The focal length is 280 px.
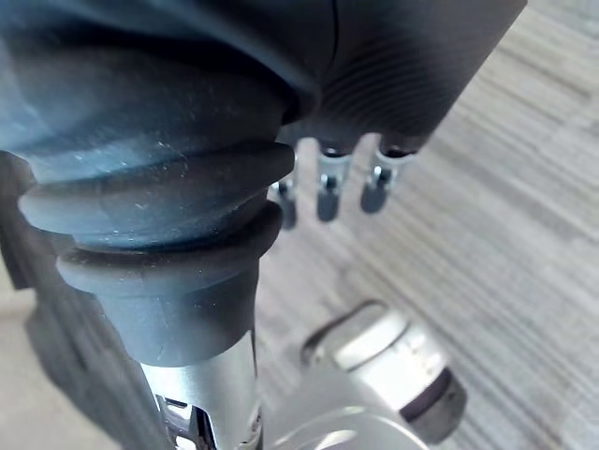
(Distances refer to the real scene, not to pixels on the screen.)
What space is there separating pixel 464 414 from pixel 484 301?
0.630 ft

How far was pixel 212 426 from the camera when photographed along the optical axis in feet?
0.250

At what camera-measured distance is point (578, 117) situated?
52.3 cm

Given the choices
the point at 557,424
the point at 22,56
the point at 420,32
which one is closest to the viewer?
the point at 22,56

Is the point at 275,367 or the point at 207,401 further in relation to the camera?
the point at 275,367

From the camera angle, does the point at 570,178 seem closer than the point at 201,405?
No

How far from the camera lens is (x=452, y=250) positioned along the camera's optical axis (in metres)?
0.528

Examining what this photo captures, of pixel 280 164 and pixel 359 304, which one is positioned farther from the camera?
pixel 359 304

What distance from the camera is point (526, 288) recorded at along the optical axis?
48.9 cm

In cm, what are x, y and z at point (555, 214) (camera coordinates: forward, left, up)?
(50.2, -46.9, 4.1)

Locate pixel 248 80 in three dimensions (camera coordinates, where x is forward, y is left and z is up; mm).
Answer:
(54, 8, 30)

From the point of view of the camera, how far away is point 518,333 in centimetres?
47.9

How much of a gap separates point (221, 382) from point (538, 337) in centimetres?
59.8

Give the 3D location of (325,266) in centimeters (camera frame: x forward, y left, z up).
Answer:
(57.4, -6.7, -6.0)

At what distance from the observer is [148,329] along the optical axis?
0.067 metres

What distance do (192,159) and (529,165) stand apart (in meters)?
0.674

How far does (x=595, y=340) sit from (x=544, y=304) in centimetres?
9.1

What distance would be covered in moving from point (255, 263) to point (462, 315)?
1.798ft

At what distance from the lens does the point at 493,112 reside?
1.845 ft

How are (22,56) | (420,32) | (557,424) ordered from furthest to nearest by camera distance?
(557,424)
(420,32)
(22,56)

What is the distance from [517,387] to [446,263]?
0.734 ft

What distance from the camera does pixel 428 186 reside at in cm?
56.2

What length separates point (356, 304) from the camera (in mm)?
546
